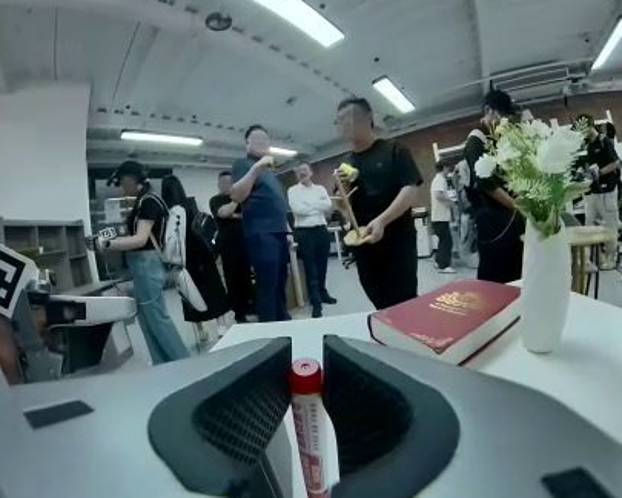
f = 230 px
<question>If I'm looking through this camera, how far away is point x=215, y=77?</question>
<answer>7.2 feet</answer>
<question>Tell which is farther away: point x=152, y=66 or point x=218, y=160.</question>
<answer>Point x=218, y=160</answer>
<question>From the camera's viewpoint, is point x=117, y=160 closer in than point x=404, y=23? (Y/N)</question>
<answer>N</answer>
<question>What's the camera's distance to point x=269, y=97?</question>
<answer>9.5 feet</answer>
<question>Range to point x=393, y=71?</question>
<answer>8.3 feet</answer>
